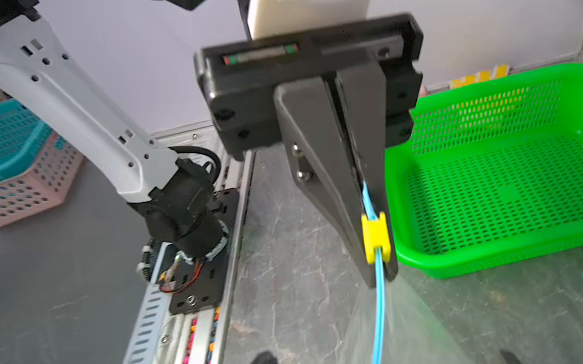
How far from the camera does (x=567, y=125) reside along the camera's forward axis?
479 millimetres

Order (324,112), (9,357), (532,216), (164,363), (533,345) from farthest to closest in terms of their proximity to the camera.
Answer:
1. (9,357)
2. (164,363)
3. (532,216)
4. (533,345)
5. (324,112)

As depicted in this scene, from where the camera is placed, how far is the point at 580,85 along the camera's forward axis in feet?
1.445

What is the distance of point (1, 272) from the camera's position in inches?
28.28

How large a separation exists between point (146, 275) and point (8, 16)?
342 millimetres

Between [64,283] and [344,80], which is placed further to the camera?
[64,283]

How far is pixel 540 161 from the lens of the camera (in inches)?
18.46

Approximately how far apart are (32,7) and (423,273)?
0.471 metres

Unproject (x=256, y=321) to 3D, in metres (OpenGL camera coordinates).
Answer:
(-0.038, -0.166, -0.487)

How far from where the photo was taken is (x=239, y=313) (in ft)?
1.653

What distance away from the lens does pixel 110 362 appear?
1.739 feet

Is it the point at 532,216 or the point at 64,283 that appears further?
the point at 64,283

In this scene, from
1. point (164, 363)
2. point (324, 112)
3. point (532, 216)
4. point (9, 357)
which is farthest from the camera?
point (9, 357)

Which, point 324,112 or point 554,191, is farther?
point 554,191

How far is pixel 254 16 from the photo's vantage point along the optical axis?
144 mm

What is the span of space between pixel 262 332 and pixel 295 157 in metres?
0.366

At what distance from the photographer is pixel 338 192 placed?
0.428ft

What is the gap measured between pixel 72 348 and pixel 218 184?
283mm

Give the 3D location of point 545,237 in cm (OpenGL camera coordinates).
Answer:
(25.5, -5.3, -31.1)

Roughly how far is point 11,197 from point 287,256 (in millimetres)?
519

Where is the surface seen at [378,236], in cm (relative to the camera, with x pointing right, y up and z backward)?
(3.1, -1.7, -12.0)

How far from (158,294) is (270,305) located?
17.4 cm

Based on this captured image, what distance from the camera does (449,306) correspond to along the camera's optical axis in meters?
0.398
